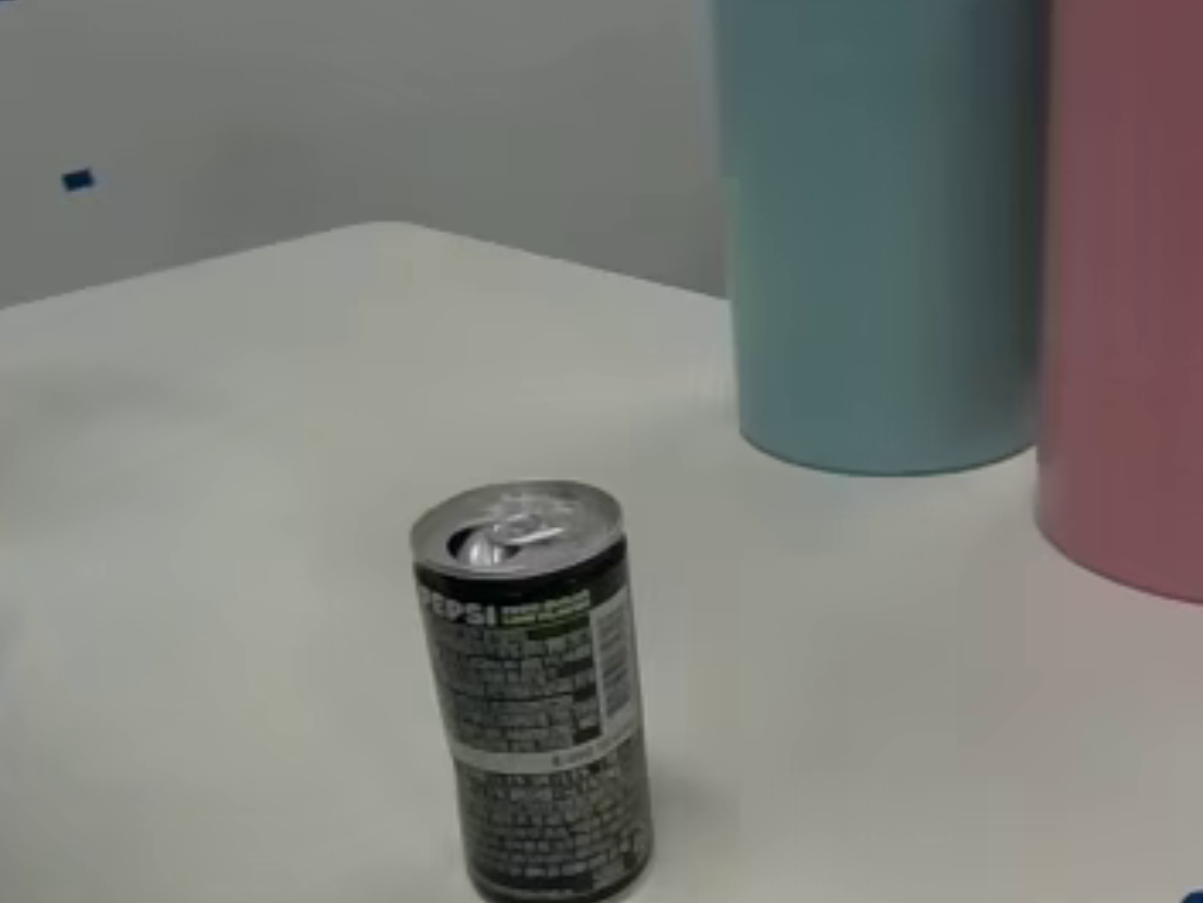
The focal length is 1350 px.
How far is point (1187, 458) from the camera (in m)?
0.45
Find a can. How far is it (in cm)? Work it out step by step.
Location: (533, 693)
Edge pixels: (442, 710), (638, 688)
Size in pixels = sqrt((638 - 442)^2 + (710 - 688)^2) = 197 px
Actual size ≈ 4.9 cm
Distance from the camera = focal length * actual size / size in pixels = 1350 * 4.9 / 197 = 33.6 cm
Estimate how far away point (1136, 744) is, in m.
0.40
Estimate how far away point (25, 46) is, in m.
1.37
